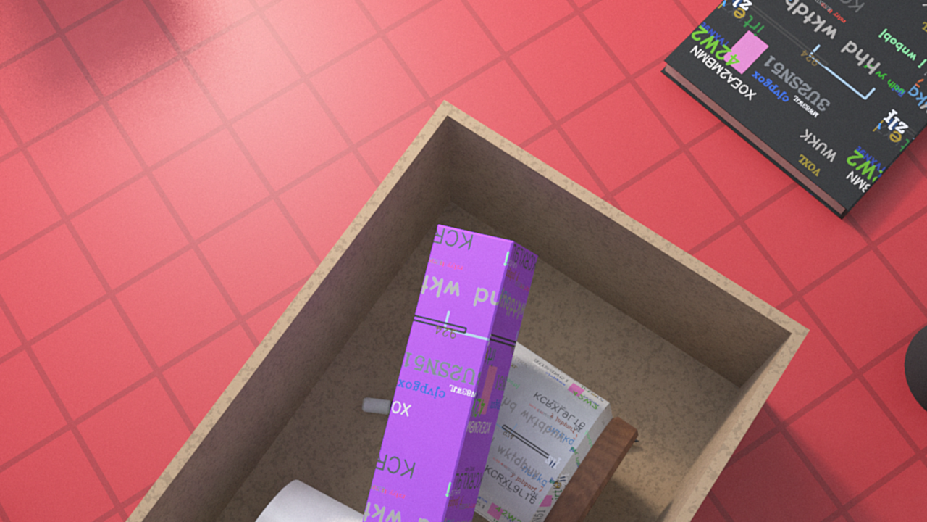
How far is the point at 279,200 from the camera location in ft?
2.38

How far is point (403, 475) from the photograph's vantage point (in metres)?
0.54

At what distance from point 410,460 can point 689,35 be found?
328 mm

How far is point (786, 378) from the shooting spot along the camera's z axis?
2.273 feet

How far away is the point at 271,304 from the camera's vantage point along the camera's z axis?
0.71m

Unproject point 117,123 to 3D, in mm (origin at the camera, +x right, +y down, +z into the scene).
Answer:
(-199, -79, 740)

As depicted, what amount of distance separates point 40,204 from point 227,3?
16.1 cm

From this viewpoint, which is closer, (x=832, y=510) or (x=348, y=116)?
(x=832, y=510)

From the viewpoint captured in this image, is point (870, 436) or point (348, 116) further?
point (348, 116)

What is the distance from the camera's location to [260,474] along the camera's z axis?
2.215 feet

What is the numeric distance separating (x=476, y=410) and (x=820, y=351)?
0.24 metres

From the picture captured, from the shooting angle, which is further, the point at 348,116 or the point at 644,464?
the point at 348,116

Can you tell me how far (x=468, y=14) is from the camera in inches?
29.94

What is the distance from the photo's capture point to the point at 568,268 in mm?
695

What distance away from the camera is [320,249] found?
2.349 feet

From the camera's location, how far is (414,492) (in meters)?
0.54

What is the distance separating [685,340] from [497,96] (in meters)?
0.18

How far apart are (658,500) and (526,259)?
0.18 meters

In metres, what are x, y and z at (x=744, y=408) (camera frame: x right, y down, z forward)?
(0.124, 0.065, 0.567)

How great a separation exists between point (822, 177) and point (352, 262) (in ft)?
0.90

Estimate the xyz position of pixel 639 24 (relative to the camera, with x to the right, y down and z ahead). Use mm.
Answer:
(104, -140, 758)
